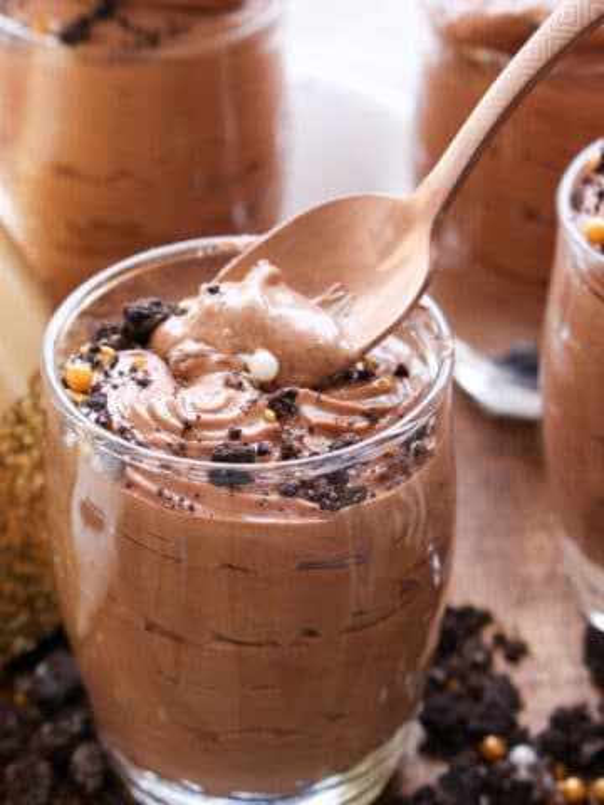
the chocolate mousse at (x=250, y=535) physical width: 3 inches.
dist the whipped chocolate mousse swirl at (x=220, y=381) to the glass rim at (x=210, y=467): 1 inch.
